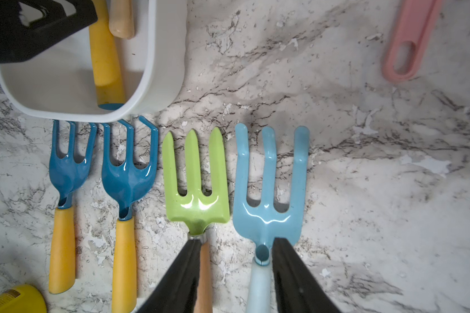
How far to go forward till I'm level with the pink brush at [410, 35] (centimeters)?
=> 9.8 cm more.
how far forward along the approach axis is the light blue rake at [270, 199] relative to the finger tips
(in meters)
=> Around 0.071 m to go.
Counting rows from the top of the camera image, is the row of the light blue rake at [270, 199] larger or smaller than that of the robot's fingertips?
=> The row number is smaller for the light blue rake at [270, 199].
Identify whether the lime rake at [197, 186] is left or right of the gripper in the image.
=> For the lime rake at [197, 186], it's left.
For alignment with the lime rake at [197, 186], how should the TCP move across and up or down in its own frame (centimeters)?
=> Aligning the claw with the lime rake at [197, 186] in the gripper frame takes 3.6 cm to the left and 3.3 cm down.
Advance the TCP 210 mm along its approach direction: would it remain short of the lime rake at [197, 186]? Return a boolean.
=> False
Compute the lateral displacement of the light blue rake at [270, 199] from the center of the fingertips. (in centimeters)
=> Around 3.4 cm to the right.
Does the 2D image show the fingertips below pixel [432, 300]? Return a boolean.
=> False.
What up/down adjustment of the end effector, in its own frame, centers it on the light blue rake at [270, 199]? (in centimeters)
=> It's 3.2 cm down in the gripper's frame.
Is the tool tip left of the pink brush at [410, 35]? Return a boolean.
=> True
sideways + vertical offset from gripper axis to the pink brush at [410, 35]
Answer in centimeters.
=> You'd move 13.3 cm to the right and 9.3 cm up.
